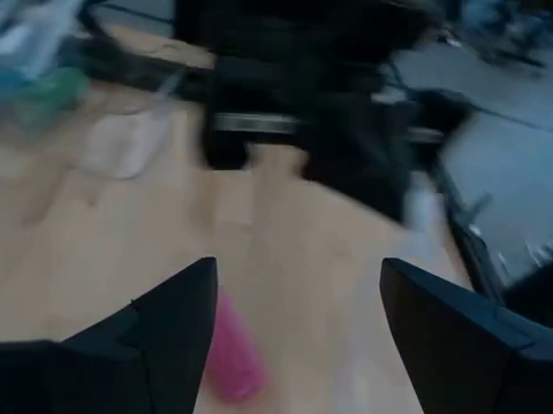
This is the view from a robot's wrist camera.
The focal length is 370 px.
Please report how much more distance separates the camera from the surface at x=533, y=306 than from the surface at x=324, y=64. (Unit: cm) Tell me briefly. -> With the surface at x=324, y=64 set to zero depth, the surface at x=533, y=306 sits at 71.7 cm.
Depth reading at the surface at x=172, y=199 (cm)? Tell me briefly. -> The camera is separated from the surface at x=172, y=199 by 44.1 cm.
is the surface at x=522, y=201 closer than 400 cm to the camera -> Yep
